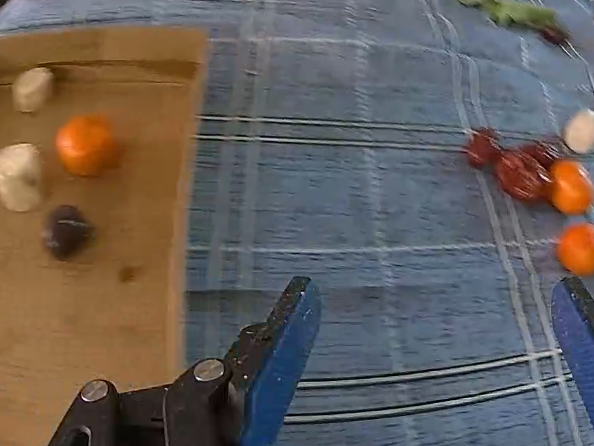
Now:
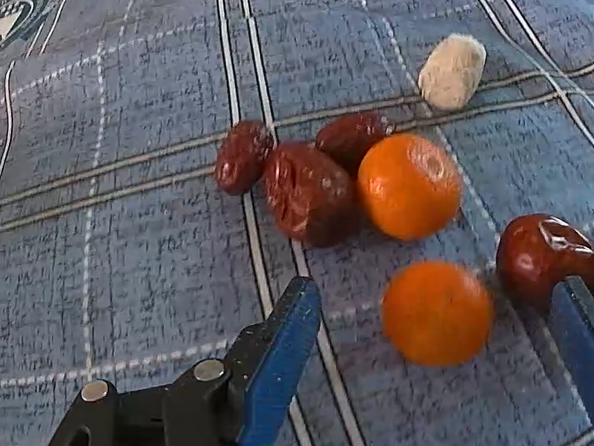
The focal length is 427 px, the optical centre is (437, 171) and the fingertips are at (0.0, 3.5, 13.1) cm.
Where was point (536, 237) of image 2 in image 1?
out of view
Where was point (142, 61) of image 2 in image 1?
[394, 59]
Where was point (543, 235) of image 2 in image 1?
out of view
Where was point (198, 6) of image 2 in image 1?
[423, 31]
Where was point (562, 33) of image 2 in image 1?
out of view
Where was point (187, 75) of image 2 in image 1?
[429, 82]
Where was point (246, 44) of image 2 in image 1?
[465, 74]
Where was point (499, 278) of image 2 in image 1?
out of view
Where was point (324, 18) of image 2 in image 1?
[510, 72]
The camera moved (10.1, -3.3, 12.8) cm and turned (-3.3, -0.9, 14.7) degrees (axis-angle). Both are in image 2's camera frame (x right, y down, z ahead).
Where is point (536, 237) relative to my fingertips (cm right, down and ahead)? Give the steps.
Same point in image 1: out of view, so can't triangulate
Depth: about 12.9 cm
Right of the camera = (x - centre x) * depth / focal length = (536 - 437) * 12.9 / 427 = 3.0 cm
Down from the camera = (y - centre y) * depth / focal length = (237 - 171) * 12.9 / 427 = 2.0 cm
From the fingertips = (right, down, depth) - fingertips = (3.0, 2.0, 12.9) - (0.0, 3.5, 13.1) = (3.0, -1.5, -0.2) cm
Is that point where the fingertips would close? maybe
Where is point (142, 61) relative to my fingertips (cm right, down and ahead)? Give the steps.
Same point in image 1: (394, 59)
Lens distortion: too large to triangulate
Depth: about 16.9 cm
Right of the camera: about -14.6 cm
Down from the camera: about -5.4 cm
From the fingertips = (right, down, depth) - fingertips = (-14.6, -5.4, 16.9) - (0.0, 3.5, 13.1) = (-14.6, -8.9, 3.8) cm
Is that point where the fingertips would close? no
